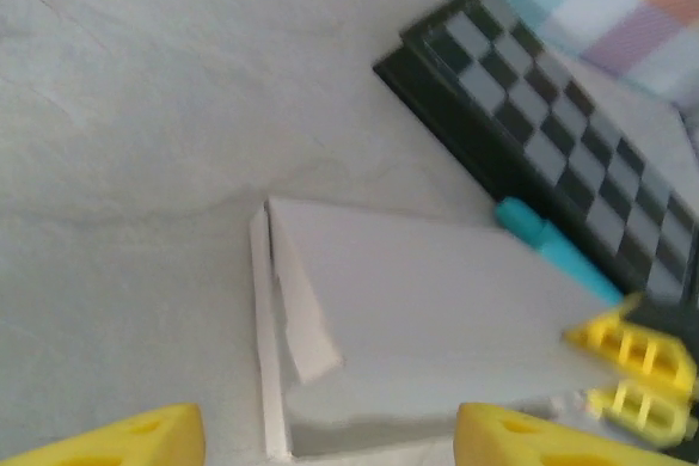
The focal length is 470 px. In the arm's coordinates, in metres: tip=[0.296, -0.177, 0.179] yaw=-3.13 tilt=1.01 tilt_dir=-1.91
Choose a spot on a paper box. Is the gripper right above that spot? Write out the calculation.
Paper box: at (428, 310)
Going straight down, the gripper lands at: (163, 462)
Error right in the picture ≈ 0.093 m
Error up in the picture ≈ 0.063 m
Picture right, in the arm's axes = (cos(yaw), sin(yaw)) = (cos(-3.13), sin(-3.13)) = (-1.000, -0.012)
Picture up, in the arm's axes = (-sin(yaw), cos(yaw)) = (0.012, -1.000)
Move = error right × picture right + error up × picture up = 0.093 × (-1.000, -0.012) + 0.063 × (0.012, -1.000) = (-0.092, -0.064) m
Target = tip + move = (0.296, -0.177) + (-0.092, -0.064) = (0.204, -0.241) m
Length of the move = √((-0.092)² + (-0.064)²) = 0.112 m
Lined up (within 0.02 m)? 0.112 ≥ 0.02, so no
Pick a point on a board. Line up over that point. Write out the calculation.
Board: at (547, 130)
Going straight down, the gripper lands at: (163, 462)
Error right in the picture ≈ 0.281 m
Error up in the picture ≈ 0.270 m
Picture right, in the arm's axes = (cos(yaw), sin(yaw)) = (cos(-3.13), sin(-3.13)) = (-1.000, -0.012)
Picture up, in the arm's axes = (-sin(yaw), cos(yaw)) = (0.012, -1.000)
Move = error right × picture right + error up × picture up = 0.281 × (-1.000, -0.012) + 0.270 × (0.012, -1.000) = (-0.278, -0.273) m
Target = tip + move = (0.296, -0.177) + (-0.278, -0.273) = (0.018, -0.450) m
Length of the move = √((-0.278)² + (-0.273)²) = 0.390 m
Lined up to begin with (within 0.02 m)? 0.390 ≥ 0.02, so no
